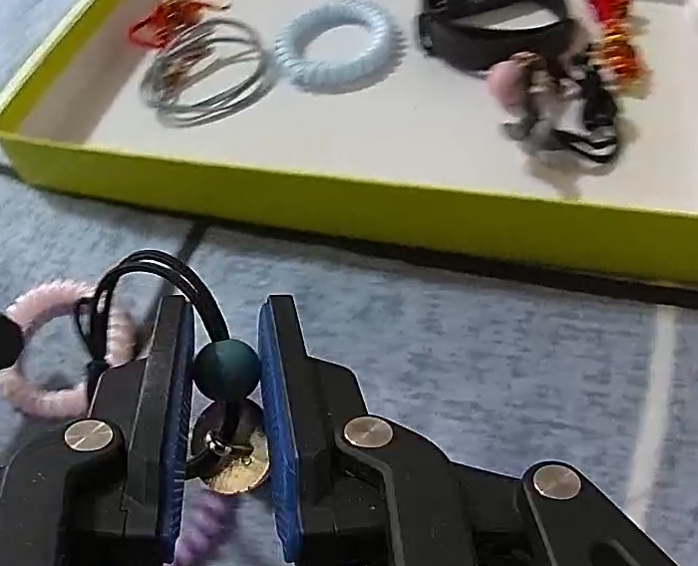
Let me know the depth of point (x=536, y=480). 75 mm
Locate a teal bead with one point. (x=225, y=368)
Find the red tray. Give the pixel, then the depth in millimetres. no red tray in view
